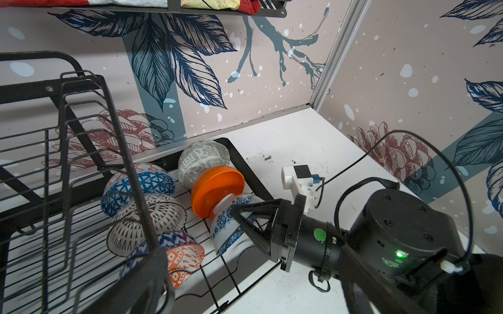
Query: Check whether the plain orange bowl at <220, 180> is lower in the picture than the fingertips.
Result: No.
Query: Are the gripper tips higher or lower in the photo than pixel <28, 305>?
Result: Higher.
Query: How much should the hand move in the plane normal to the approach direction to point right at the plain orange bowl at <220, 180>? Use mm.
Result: 58 millimetres left, 113 millimetres down.
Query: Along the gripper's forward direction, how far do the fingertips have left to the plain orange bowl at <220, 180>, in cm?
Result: 23 centimetres.
